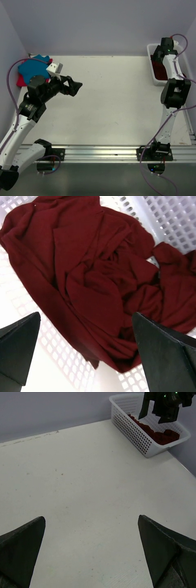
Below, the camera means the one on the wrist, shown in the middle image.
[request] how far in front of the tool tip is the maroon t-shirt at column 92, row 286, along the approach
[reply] 0.062 m more.
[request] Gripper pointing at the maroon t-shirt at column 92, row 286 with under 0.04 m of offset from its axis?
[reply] Yes.
